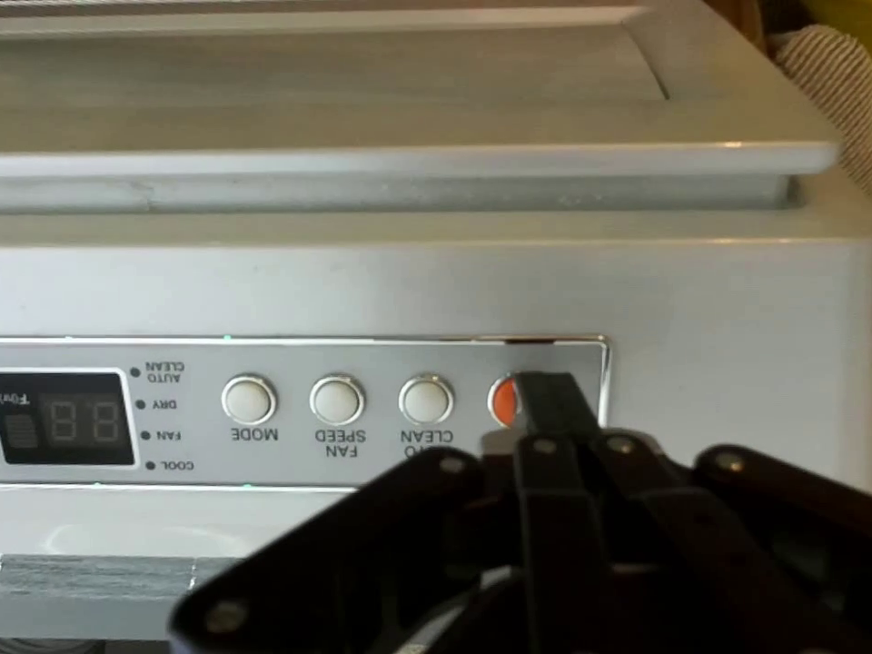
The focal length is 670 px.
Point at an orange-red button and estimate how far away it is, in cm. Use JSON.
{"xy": [501, 402], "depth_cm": 19.1}
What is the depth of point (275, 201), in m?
0.190
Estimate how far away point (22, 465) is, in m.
0.203
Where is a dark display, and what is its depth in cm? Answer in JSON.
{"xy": [61, 421], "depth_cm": 19.8}
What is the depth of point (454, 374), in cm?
18.9
